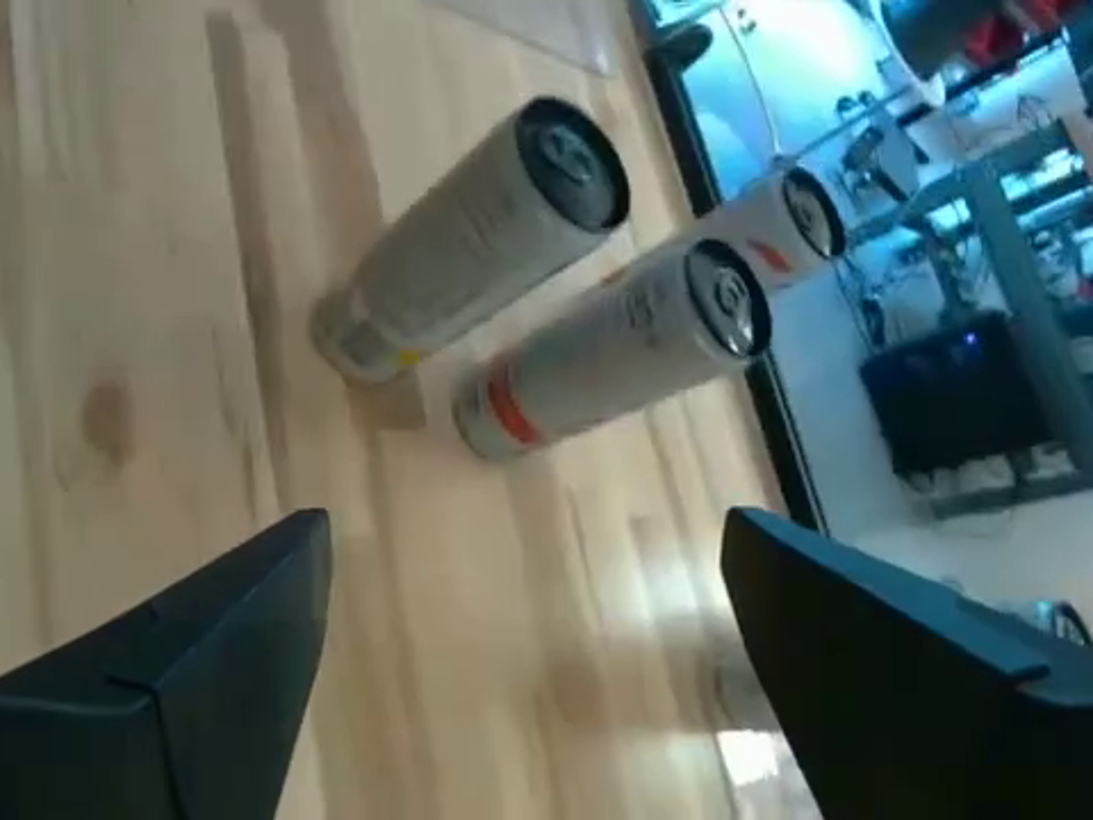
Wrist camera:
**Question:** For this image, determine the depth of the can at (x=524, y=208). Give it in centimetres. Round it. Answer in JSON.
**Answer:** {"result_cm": 25}

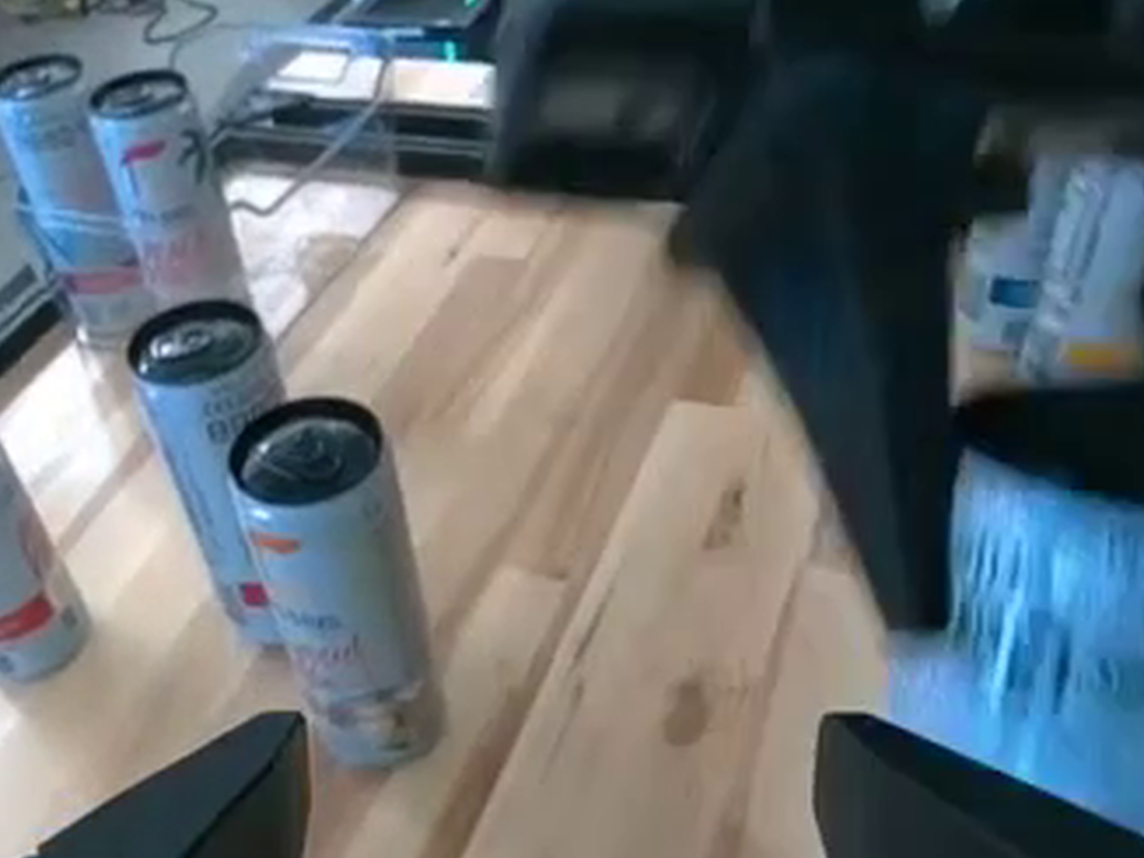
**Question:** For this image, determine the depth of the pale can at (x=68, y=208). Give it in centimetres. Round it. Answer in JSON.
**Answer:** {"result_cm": 65}

